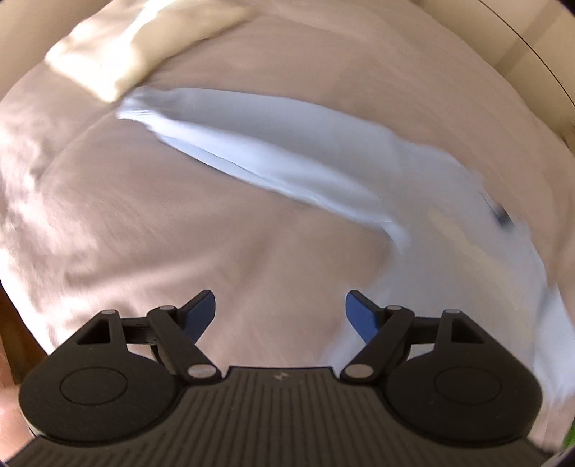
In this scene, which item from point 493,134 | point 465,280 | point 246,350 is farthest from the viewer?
point 493,134

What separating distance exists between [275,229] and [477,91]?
0.70 meters

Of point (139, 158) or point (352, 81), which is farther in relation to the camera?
point (352, 81)

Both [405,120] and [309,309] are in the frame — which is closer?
[309,309]

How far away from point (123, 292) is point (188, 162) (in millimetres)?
158

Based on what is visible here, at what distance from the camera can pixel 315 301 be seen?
270mm

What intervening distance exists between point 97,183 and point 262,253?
207 mm

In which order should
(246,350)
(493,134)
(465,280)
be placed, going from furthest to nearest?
1. (493,134)
2. (465,280)
3. (246,350)

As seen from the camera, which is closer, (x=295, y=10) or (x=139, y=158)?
(x=139, y=158)

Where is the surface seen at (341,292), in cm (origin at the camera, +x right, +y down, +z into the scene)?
(6.1, 6.1, 27.9)

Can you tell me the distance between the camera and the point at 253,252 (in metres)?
0.27

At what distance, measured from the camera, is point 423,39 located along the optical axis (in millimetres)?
515

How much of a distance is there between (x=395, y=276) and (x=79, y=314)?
0.35m

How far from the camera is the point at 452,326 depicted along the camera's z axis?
7.7 centimetres

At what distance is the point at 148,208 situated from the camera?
0.26 meters

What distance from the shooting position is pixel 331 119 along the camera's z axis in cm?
33.8

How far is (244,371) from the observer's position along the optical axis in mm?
62

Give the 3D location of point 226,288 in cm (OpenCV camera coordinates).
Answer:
(-5.7, 5.2, 25.5)

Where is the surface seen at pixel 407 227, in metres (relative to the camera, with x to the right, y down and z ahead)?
(0.157, -0.011, 0.317)

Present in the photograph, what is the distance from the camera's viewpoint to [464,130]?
43.0cm

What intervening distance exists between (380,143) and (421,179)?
0.268 ft

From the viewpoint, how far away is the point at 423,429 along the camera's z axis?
0.04 metres

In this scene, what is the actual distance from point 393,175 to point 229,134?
0.22 meters
